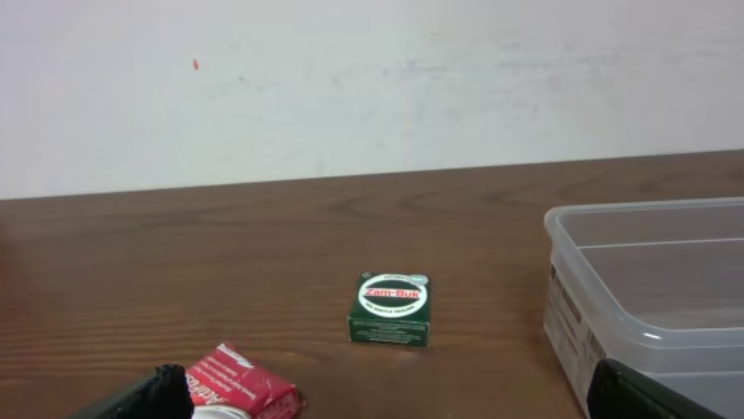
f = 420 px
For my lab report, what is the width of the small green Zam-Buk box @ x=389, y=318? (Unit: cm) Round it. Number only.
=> 6
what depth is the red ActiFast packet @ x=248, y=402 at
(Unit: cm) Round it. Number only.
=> 25
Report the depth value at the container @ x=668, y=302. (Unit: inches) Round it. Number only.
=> 14
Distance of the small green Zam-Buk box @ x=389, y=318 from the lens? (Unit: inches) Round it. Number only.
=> 13
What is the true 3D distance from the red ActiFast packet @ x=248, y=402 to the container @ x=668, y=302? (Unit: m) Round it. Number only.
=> 0.33
